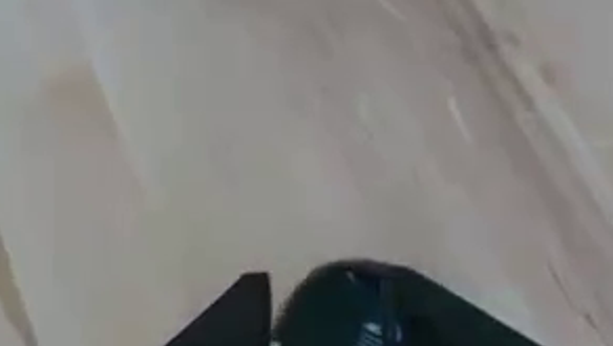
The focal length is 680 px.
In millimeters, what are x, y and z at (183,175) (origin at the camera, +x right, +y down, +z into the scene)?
(-38, 1, 210)

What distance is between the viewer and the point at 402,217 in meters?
0.21

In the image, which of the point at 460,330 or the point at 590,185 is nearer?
the point at 460,330

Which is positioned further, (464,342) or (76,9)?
(76,9)

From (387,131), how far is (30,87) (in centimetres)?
11.6

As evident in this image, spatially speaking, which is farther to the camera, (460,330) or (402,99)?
(402,99)

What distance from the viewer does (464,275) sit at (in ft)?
0.67

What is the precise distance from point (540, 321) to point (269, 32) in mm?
124

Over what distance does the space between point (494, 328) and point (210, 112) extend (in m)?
0.15

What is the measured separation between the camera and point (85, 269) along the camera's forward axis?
198 millimetres

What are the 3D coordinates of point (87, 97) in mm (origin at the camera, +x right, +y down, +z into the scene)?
(-71, -24, 218)

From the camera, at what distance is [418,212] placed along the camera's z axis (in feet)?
0.69

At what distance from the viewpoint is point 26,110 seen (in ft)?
0.71

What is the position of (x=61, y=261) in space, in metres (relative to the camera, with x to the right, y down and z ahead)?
(-0.073, 0.026, 0.199)

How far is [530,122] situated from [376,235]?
0.06 meters

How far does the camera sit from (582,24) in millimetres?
234

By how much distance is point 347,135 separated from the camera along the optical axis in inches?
8.53

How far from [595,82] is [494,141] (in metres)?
0.04

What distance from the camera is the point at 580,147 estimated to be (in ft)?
0.72

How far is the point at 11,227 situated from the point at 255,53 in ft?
0.31

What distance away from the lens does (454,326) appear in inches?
3.26
